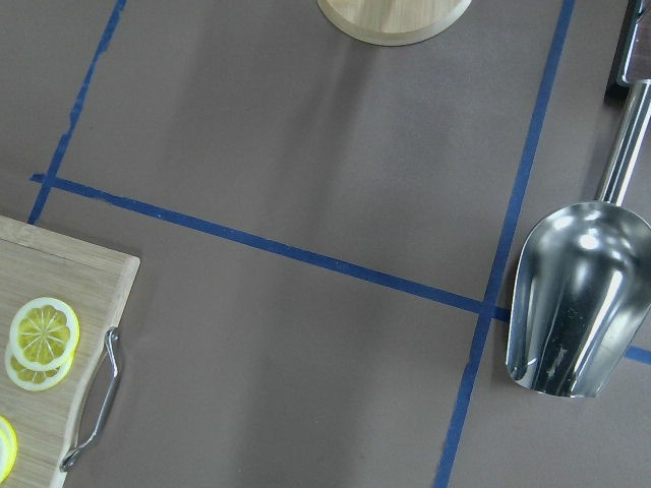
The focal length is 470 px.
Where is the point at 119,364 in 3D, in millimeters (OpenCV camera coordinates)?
(-173, 102, 393)

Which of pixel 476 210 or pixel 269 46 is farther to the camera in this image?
pixel 269 46

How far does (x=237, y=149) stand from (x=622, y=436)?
1.251 ft

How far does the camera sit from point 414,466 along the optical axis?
1.183 feet

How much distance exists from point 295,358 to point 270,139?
189mm

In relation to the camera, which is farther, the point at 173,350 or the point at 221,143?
the point at 221,143

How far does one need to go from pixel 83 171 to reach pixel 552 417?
0.44 m

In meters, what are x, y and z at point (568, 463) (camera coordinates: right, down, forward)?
(0.181, 0.165, 0.351)

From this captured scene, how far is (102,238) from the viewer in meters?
0.41

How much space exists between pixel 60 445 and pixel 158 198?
0.704 feet

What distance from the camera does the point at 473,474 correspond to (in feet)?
1.17

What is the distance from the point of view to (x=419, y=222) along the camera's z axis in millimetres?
390

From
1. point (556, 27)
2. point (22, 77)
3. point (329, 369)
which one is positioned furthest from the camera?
point (22, 77)

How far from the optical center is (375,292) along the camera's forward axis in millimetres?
384

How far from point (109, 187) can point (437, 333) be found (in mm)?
311

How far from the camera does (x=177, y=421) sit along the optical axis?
38.2 centimetres

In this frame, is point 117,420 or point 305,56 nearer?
point 117,420

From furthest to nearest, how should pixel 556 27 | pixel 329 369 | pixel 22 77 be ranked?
1. pixel 22 77
2. pixel 556 27
3. pixel 329 369

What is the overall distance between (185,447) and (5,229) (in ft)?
0.80

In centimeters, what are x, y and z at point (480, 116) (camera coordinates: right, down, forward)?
(13.0, -10.7, 39.9)

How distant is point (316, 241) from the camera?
39.5cm

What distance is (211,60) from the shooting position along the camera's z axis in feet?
1.41

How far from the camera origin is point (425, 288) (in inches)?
14.98
